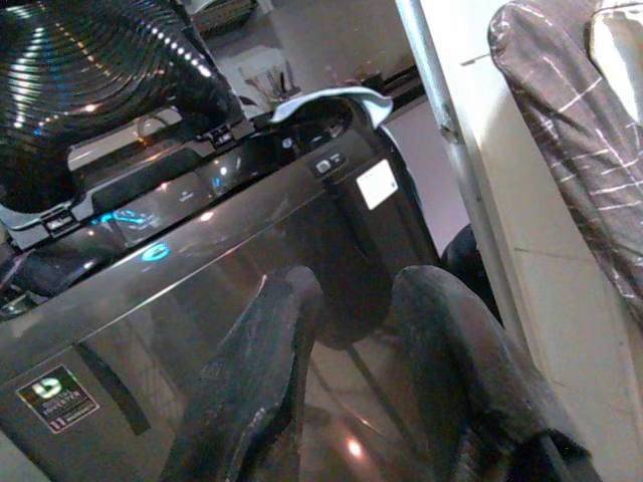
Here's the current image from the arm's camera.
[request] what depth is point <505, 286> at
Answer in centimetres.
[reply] The camera is 66.6 centimetres from point <505, 286>.
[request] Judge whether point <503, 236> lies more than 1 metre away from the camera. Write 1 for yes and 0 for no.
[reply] 0
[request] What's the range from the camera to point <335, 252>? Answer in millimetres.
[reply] The camera is 507 millimetres from point <335, 252>.
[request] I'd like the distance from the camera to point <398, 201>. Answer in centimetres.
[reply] Approximately 57.4 centimetres.
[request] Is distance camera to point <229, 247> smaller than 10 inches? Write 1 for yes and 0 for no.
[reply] 0
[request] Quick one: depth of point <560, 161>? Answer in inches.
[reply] 12.9 inches or so.
